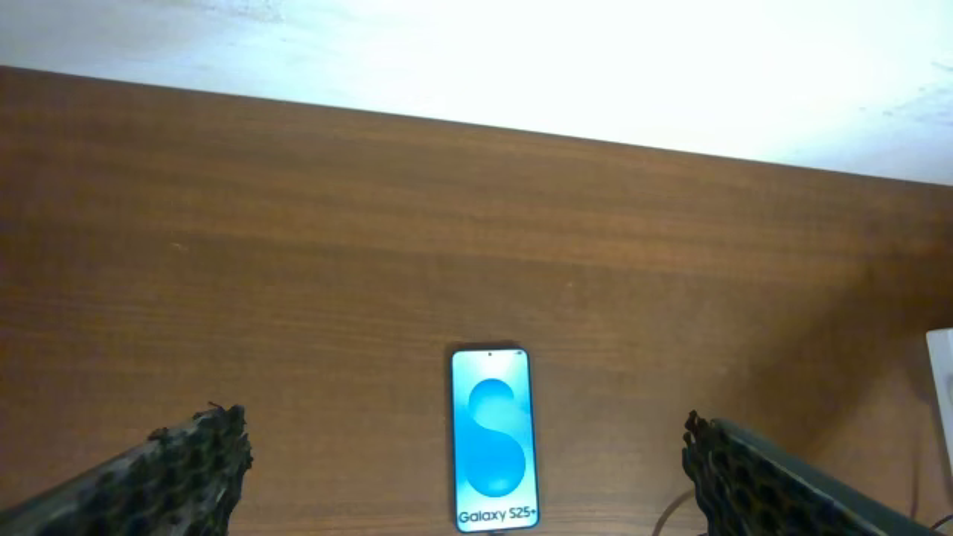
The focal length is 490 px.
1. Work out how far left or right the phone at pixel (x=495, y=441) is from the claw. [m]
0.016 to the right
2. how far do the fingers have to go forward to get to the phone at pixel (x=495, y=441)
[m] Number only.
0.255
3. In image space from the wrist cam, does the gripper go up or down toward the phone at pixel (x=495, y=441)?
down
